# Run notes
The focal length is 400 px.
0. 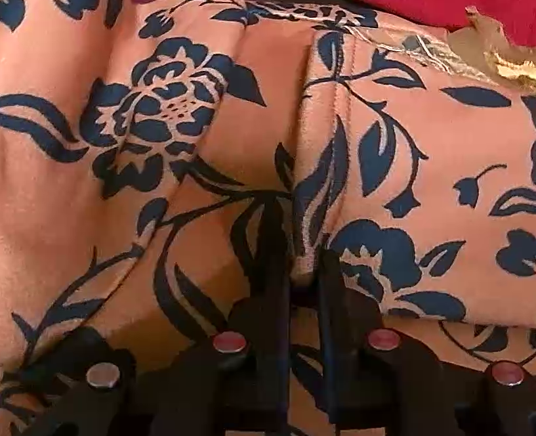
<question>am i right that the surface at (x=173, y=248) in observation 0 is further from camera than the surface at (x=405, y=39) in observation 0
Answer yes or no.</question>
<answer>no</answer>
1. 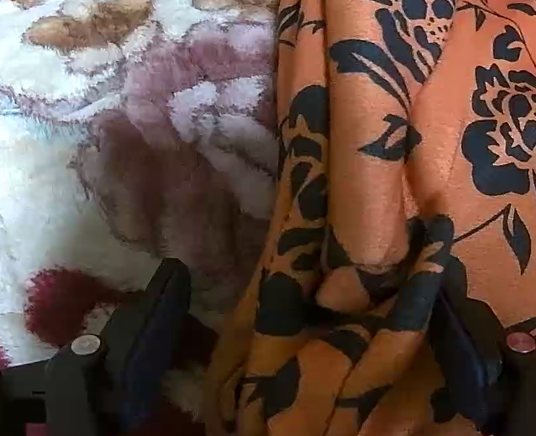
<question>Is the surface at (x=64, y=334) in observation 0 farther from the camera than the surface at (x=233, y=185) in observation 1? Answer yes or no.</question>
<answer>no</answer>
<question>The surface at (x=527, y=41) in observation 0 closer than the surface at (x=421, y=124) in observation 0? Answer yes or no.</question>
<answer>no</answer>
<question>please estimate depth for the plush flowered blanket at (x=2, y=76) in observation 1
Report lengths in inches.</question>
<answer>5.1 inches</answer>
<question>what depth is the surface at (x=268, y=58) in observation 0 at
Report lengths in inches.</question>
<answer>5.5 inches</answer>
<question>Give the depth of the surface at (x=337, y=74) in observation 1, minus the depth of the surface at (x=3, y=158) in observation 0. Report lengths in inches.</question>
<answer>1.3 inches</answer>
